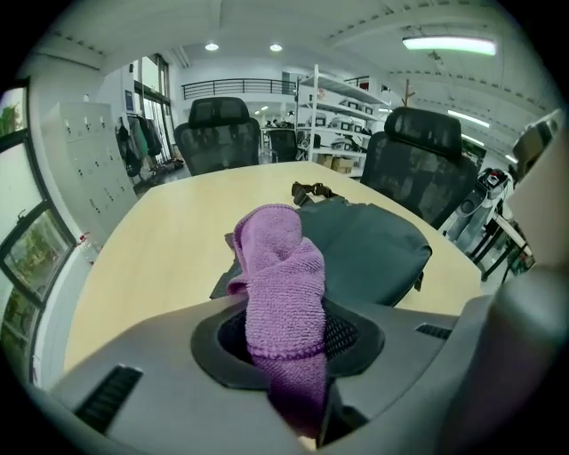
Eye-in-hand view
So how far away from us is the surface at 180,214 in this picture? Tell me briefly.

Approximately 34.4 cm.

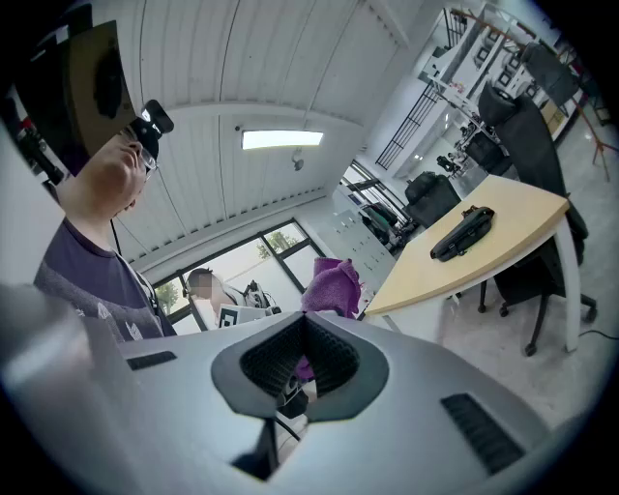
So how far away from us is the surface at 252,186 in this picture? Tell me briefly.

Approximately 227.6 cm.

